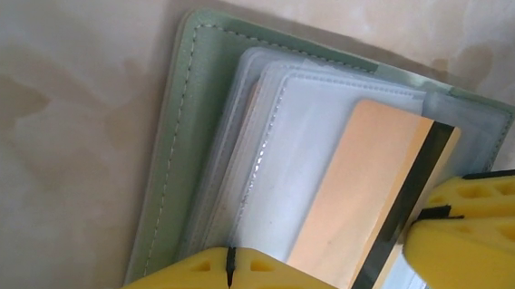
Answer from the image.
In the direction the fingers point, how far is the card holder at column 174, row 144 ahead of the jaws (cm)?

0.6cm.

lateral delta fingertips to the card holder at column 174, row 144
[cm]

Left by 1.3cm.

